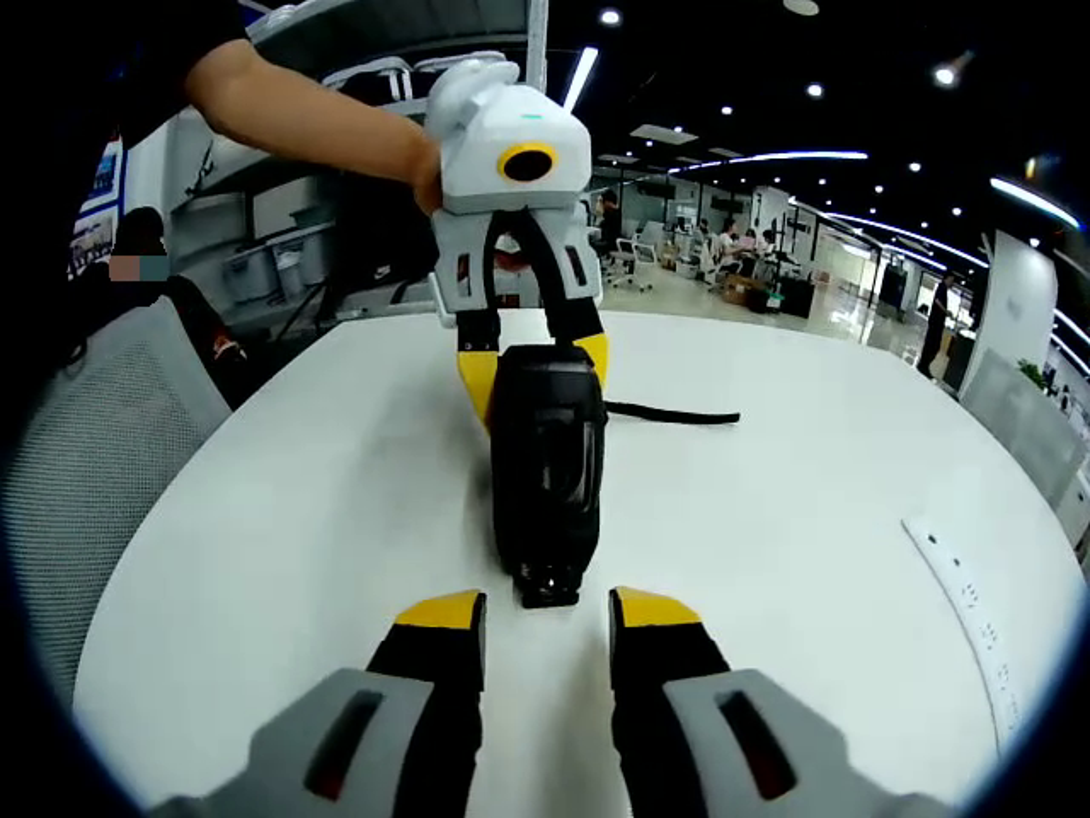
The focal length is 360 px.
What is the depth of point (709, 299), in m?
4.123
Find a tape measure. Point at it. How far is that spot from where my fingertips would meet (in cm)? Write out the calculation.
Where the fingertips would meet: pixel (562, 586), depth ≈ 12.5 cm
Tape measure: pixel (547, 462), depth ≈ 13.1 cm
Forward = object depth - fingertip depth = 13.1 - 12.5 = 0.6 cm
Right of the fingertips ≈ -0.5 cm
Down from the fingertips ≈ -4.7 cm
Straight-line distance = √(forward² + right² + down²) = √(0.6² + (-0.5)² + (-4.7)²) = 4.8 cm
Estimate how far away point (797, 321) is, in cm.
361.7
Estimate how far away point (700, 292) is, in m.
4.342
